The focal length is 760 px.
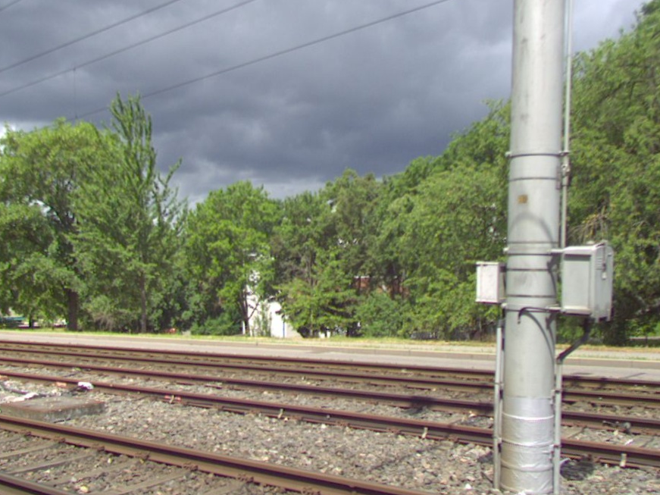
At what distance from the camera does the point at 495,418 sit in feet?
28.7

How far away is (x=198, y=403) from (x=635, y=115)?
2156 cm

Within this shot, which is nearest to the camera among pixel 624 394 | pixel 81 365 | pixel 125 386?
pixel 624 394

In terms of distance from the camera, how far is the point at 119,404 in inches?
389

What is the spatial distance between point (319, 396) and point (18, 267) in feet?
116

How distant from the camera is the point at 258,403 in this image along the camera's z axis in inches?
406

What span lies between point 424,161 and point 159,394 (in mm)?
47746

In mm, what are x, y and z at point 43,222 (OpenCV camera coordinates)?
(-16656, -1428, 42474)

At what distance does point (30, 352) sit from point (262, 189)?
60.0 meters

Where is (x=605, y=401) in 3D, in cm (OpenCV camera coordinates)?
(336, 185, 969)

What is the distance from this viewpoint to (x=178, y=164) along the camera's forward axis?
3704cm

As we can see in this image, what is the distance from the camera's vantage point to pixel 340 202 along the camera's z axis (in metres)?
60.7

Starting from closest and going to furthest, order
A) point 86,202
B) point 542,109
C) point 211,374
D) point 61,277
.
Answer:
point 542,109
point 211,374
point 86,202
point 61,277

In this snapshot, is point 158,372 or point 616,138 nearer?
point 158,372

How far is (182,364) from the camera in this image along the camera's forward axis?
565 inches

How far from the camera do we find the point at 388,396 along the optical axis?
31.7 feet

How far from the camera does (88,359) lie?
638 inches

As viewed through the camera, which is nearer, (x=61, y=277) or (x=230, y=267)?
(x=61, y=277)

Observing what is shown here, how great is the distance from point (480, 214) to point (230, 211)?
48.3 meters

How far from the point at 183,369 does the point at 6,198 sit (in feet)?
116

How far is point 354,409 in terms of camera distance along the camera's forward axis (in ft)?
31.1

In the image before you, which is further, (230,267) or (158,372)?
(230,267)

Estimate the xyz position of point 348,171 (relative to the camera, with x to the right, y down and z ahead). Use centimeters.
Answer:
(144, -642, 6763)
